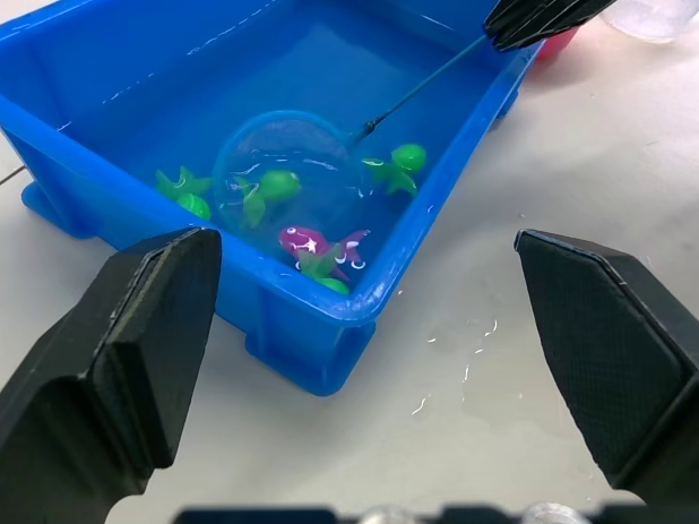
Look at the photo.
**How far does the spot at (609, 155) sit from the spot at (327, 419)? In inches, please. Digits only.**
12.5

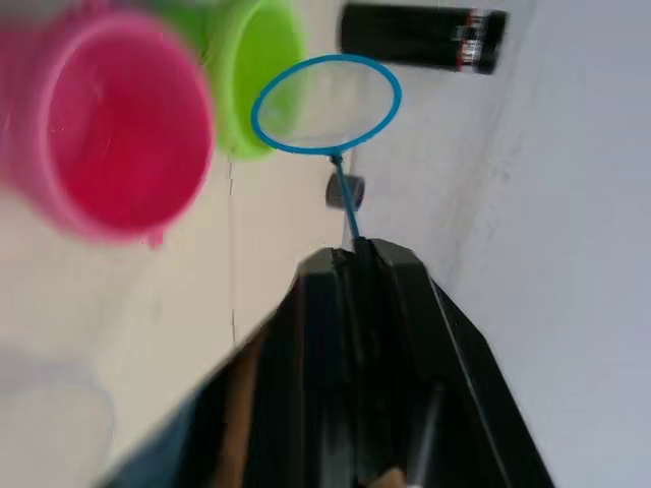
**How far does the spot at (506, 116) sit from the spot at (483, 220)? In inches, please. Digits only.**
6.9

